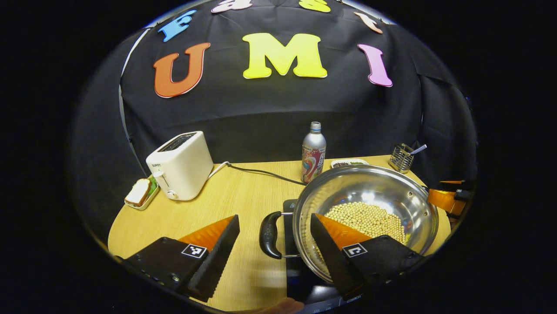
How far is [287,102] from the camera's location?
516mm

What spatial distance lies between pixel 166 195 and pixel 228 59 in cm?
59.9

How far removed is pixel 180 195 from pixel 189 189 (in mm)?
36

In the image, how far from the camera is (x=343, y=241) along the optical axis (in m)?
0.082

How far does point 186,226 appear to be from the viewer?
0.241m

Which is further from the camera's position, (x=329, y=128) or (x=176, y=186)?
(x=329, y=128)

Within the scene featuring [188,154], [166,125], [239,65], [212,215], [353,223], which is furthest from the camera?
[166,125]

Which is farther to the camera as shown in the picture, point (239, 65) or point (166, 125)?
point (166, 125)

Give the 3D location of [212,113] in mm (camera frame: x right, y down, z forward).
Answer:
(-270, -215, 501)

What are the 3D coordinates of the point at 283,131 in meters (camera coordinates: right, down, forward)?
(0.025, -0.131, 0.570)

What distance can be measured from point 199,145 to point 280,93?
0.375 meters

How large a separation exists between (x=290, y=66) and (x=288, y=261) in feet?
2.220

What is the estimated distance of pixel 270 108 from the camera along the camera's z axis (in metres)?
0.522

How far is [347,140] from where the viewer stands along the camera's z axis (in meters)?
0.576

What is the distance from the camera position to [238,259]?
181 mm

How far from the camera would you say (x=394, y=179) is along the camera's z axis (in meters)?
0.205

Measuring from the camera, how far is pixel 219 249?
0.253 ft

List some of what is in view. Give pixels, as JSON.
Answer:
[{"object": "induction cooktop", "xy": [300, 274]}]
